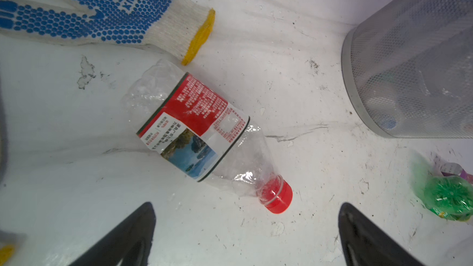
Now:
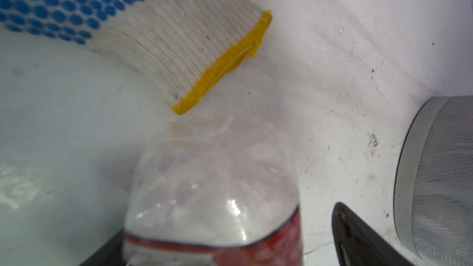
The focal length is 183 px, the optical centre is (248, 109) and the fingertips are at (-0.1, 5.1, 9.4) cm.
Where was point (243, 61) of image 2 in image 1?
[208, 36]
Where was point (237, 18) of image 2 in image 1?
[198, 16]
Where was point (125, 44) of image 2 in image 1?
[154, 38]
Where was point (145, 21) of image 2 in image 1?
[159, 28]
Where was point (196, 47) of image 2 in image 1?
[183, 33]
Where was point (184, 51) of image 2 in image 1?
[178, 36]
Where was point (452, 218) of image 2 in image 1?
[382, 88]
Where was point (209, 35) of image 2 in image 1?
[187, 27]
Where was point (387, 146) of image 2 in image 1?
[327, 66]
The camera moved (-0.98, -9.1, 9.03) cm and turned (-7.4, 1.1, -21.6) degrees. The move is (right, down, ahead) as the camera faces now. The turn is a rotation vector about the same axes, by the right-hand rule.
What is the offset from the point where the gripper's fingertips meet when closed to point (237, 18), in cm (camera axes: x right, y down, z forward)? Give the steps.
Same point in image 1: (198, 16)
Lens distortion: small, but non-square pixels can throw off triangulation
Estimated depth ~ 9.8 cm
Right of the camera ~ -0.6 cm
Down from the camera ~ -4.6 cm
Offset = (right, down, depth) - fingertips = (-0.6, -4.6, 9.8) - (-0.1, 5.1, 9.4) = (-0.5, -9.7, 0.4) cm
Between the fingers? no
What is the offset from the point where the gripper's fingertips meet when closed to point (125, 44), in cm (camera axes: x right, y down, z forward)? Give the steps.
Same point in image 1: (154, 38)
Lens distortion: small, but non-square pixels can throw off triangulation
Estimated depth ~ 7.5 cm
Right of the camera ~ -5.1 cm
Down from the camera ~ -2.5 cm
Offset = (right, down, depth) - fingertips = (-5.1, -2.5, 7.5) - (-0.1, 5.1, 9.4) = (-5.0, -7.6, -1.9) cm
Between the fingers? no
